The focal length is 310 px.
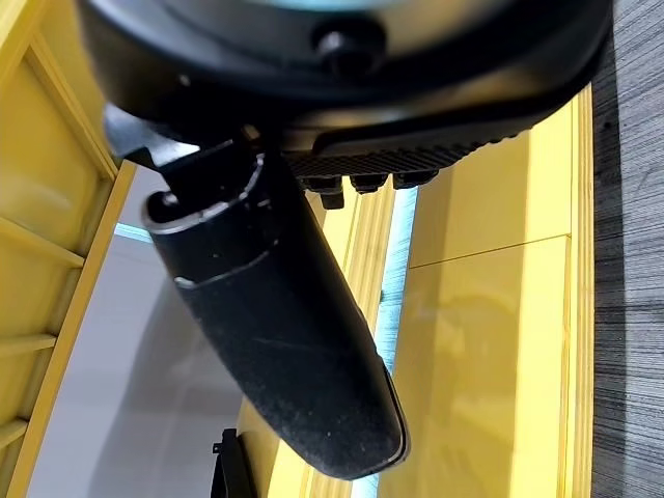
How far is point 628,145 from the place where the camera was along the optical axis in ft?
1.981

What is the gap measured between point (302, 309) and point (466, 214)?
70.2 cm

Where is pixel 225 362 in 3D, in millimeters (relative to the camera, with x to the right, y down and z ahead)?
(-22, 22, 65)

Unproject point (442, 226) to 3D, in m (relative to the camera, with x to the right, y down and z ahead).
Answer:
(0.269, -0.075, 0.747)

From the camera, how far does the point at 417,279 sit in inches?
30.38

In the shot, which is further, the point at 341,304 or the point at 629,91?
the point at 629,91

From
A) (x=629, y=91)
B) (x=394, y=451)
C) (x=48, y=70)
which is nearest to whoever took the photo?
(x=394, y=451)

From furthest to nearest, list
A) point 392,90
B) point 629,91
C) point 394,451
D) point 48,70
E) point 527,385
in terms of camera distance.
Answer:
point 629,91 > point 527,385 > point 48,70 > point 394,451 > point 392,90

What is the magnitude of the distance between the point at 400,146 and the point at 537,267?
0.551 m

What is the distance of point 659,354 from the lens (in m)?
0.497

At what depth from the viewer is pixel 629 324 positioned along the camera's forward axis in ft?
1.779

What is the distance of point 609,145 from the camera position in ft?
2.081

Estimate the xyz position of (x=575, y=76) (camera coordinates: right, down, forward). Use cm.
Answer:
(4.2, -3.1, 5.4)

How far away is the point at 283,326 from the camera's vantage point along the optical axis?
62 mm

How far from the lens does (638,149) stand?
58.5 cm

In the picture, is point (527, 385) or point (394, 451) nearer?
point (394, 451)

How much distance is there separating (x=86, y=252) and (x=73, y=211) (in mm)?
88

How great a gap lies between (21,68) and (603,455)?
0.955 meters

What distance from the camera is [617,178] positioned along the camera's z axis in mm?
607

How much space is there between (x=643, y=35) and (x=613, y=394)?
2.303 ft

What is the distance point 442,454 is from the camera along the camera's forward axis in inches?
22.82

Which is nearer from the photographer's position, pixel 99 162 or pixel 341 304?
pixel 341 304

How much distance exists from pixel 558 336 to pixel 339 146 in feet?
1.728
